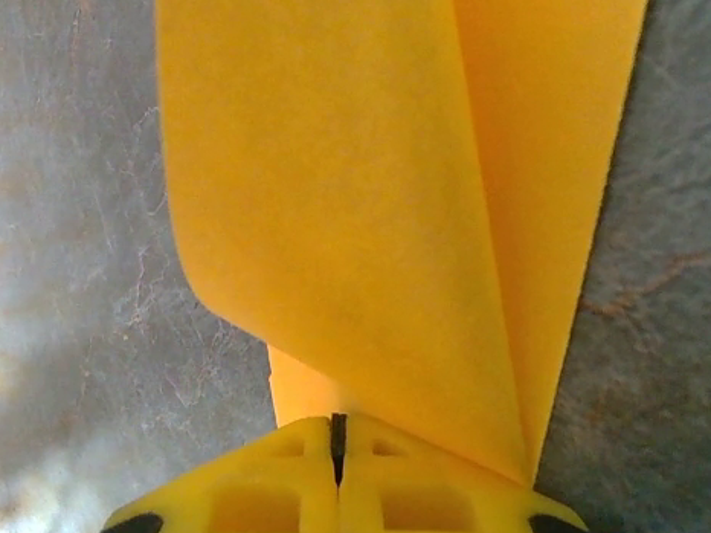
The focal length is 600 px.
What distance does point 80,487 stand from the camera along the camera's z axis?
29.4 cm

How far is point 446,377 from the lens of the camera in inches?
2.88

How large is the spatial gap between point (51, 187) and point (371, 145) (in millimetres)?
186

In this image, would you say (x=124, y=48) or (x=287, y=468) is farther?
(x=124, y=48)

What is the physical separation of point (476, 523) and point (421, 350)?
0.065 ft

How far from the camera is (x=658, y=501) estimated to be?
61 millimetres

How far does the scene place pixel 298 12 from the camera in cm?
7.2

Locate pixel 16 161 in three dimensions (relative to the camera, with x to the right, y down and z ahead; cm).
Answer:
(-14.8, -4.6, 25.3)

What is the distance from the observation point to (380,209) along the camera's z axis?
0.07 meters

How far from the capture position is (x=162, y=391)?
0.17m

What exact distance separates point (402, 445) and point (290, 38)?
0.06m

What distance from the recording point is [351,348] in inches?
3.30

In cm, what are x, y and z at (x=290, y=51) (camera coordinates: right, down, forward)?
(-0.8, -2.8, 7.5)

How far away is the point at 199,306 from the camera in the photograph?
136 mm

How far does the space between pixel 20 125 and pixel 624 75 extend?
9.68 inches

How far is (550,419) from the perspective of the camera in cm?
6.8

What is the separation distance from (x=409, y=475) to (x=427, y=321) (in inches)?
0.75

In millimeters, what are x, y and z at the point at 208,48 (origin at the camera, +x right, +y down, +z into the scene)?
(-22, -32, 86)

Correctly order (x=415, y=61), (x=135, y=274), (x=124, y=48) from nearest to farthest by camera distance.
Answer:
(x=415, y=61) < (x=124, y=48) < (x=135, y=274)

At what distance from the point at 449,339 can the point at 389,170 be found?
0.02 m

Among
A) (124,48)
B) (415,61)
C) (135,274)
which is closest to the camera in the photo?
(415,61)
